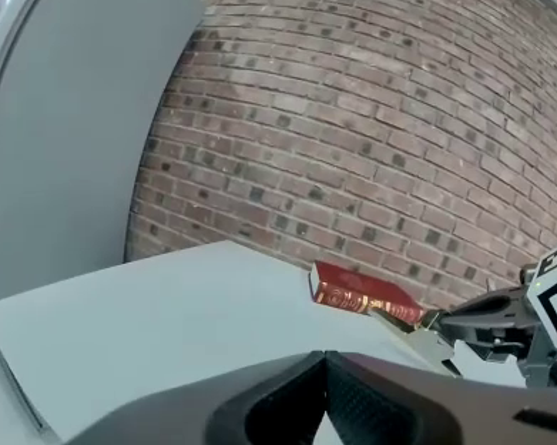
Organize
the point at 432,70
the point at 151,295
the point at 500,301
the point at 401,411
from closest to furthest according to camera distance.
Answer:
the point at 401,411, the point at 500,301, the point at 151,295, the point at 432,70

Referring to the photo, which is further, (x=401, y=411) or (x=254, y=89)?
(x=254, y=89)

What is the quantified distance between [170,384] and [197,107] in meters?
0.787

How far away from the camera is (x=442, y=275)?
1.732ft

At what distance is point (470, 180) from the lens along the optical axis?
1.628 ft

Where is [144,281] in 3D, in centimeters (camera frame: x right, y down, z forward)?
(-21.6, 8.8, 31.8)

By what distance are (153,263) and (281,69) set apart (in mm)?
657

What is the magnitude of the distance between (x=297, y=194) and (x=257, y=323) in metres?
0.413

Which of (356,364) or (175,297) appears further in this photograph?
(175,297)

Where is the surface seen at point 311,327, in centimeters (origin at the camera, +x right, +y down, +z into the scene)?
(5.0, 17.3, 32.5)

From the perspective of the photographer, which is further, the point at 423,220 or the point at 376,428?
the point at 423,220

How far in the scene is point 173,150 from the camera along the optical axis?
73.5cm

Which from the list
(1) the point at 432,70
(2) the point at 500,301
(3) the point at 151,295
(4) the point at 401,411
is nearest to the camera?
(4) the point at 401,411

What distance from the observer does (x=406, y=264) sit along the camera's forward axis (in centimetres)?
55.8

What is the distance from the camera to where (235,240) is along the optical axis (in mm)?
687

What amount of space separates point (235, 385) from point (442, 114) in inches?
30.78

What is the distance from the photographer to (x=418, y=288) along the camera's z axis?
54.9 cm

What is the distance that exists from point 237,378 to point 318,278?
0.377m

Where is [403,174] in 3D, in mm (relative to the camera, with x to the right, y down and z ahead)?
(355, -147, 553)

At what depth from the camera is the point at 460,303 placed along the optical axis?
51.0 centimetres

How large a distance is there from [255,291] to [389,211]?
43.3cm

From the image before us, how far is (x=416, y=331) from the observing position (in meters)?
0.207

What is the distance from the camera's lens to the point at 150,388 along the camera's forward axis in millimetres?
151
